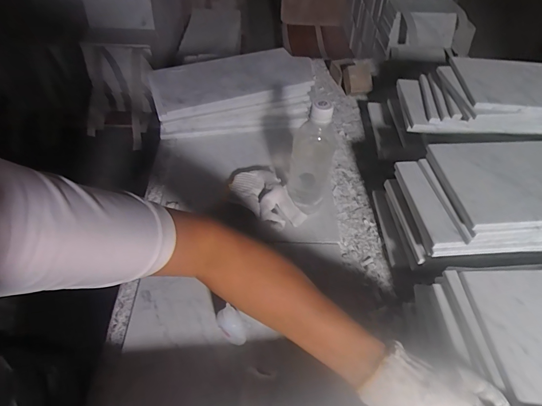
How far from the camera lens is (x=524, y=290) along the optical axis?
406 mm

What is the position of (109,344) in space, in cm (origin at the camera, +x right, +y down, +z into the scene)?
(-21.9, 19.2, 47.4)

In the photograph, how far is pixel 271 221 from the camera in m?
0.563

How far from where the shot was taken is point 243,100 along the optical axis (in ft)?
2.255

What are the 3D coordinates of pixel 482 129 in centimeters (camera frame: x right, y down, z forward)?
(36.6, -12.8, 60.6)

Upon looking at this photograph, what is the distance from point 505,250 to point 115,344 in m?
0.541

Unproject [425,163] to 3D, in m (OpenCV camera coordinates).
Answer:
(0.233, -0.060, 0.530)

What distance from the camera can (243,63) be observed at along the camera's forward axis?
762 mm

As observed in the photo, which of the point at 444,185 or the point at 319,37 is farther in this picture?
the point at 319,37

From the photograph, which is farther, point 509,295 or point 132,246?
point 509,295

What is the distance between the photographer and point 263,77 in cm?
71.4

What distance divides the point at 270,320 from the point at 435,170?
0.328m

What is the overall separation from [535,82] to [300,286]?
23.44 inches

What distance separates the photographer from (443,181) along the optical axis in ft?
1.595

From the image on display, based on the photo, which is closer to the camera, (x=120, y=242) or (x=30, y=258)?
(x=30, y=258)

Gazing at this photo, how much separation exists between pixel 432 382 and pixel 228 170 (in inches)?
18.73

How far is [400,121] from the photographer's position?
2.255 ft

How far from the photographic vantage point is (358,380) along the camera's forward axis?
0.317 metres

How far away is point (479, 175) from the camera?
0.477m

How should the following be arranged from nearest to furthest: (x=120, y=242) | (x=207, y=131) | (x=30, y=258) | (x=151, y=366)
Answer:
(x=30, y=258) → (x=120, y=242) → (x=151, y=366) → (x=207, y=131)

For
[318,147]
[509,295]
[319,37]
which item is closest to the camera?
[509,295]

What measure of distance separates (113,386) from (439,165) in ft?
1.716

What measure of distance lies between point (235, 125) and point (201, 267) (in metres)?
0.469
